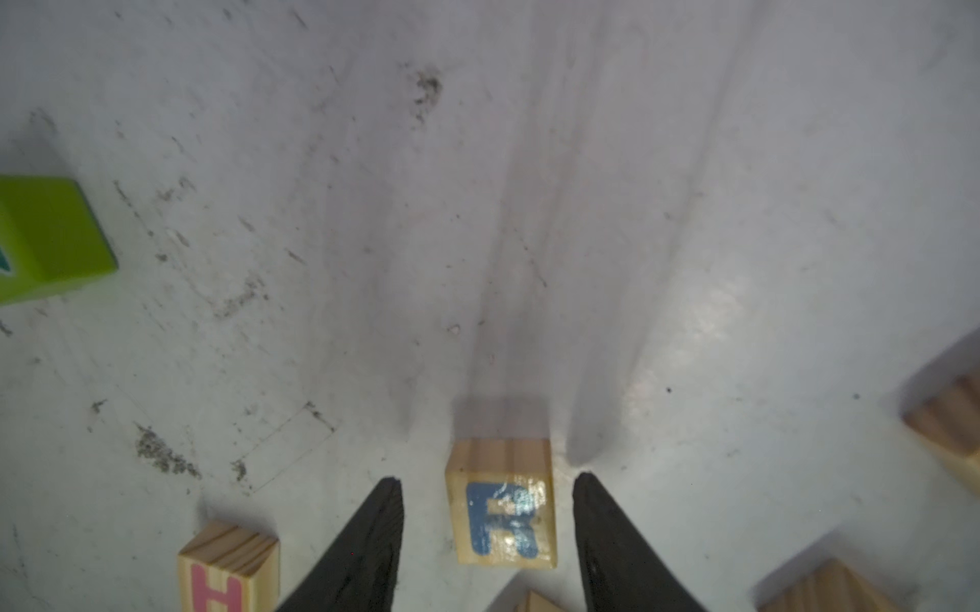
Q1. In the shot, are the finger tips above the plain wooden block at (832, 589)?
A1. yes

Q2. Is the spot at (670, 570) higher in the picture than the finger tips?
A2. no

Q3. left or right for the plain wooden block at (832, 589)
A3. right

